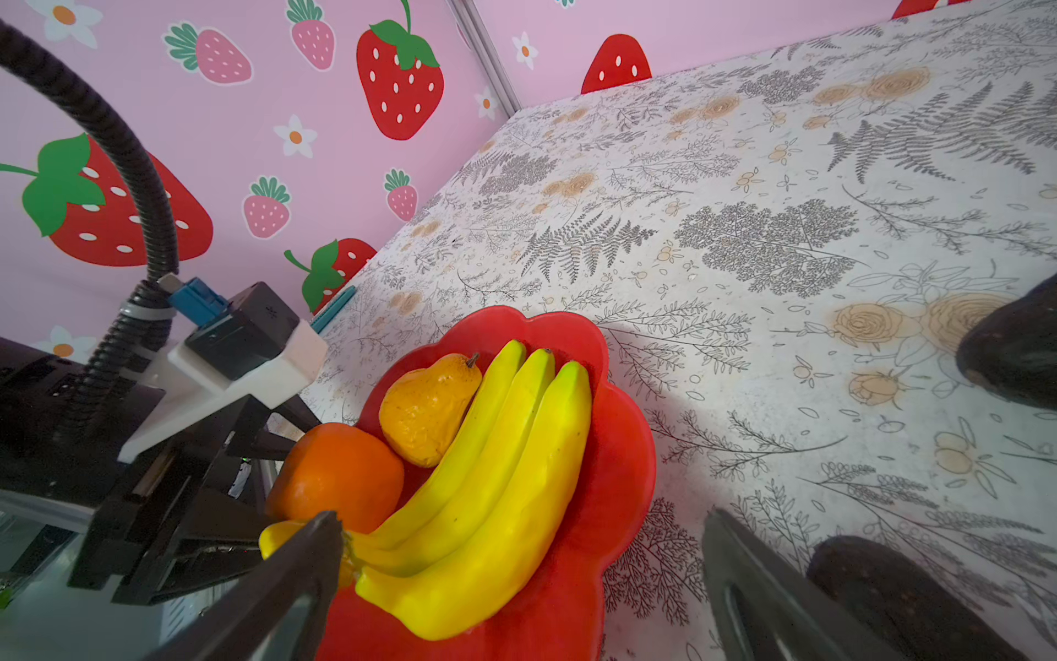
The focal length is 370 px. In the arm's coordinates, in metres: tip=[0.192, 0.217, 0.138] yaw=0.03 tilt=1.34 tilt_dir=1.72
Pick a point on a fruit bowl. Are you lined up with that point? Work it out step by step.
Fruit bowl: at (624, 458)
Going straight down, the gripper lands at: (651, 640)
Error right in the picture ≈ 0.012 m (measured in the arm's xy plane; from this camera angle, the point appears left of the landing spot)
Error up in the picture ≈ 0.062 m
Picture right, in the arm's axes = (cos(yaw), sin(yaw)) = (cos(0.03), sin(0.03)) = (1.000, 0.030)
Picture up, in the arm's axes = (-sin(yaw), cos(yaw)) = (-0.030, 1.000)
Move = error right · picture right + error up · picture up = 0.012 · (1.000, 0.030) + 0.062 · (-0.030, 1.000) = (0.010, 0.062) m
Goal = tip + move = (0.192, 0.217) + (0.010, 0.062) = (0.202, 0.279) m
Length of the move = √(0.010² + 0.062²) = 0.063 m
Lined up (within 0.02 m)? 0.063 ≥ 0.02, so no
